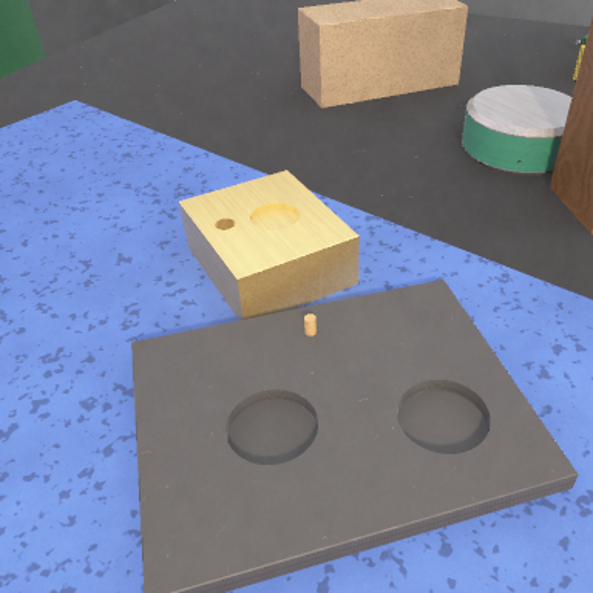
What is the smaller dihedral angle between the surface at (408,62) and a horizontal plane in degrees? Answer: approx. 90 degrees
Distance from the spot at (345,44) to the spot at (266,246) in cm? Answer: approx. 25.8 centimeters
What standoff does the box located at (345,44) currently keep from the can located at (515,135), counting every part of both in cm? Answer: approx. 8.6 centimeters
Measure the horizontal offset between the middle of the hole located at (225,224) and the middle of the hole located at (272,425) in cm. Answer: approx. 11.9 centimeters
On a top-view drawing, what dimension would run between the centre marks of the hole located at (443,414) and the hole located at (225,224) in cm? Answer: approx. 15.1 centimeters
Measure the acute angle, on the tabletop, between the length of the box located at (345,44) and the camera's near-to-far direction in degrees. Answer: approx. 73 degrees
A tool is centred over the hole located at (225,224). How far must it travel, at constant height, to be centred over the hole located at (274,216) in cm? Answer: approx. 2.7 centimeters
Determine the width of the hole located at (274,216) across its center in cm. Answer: approx. 2.6 centimeters
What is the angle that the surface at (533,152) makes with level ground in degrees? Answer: approx. 90 degrees
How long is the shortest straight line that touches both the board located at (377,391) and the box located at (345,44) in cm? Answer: approx. 25.5 centimeters
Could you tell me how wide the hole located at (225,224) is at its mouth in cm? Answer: approx. 1.1 centimeters
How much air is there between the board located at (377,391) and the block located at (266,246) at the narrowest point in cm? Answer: approx. 0.4 centimeters
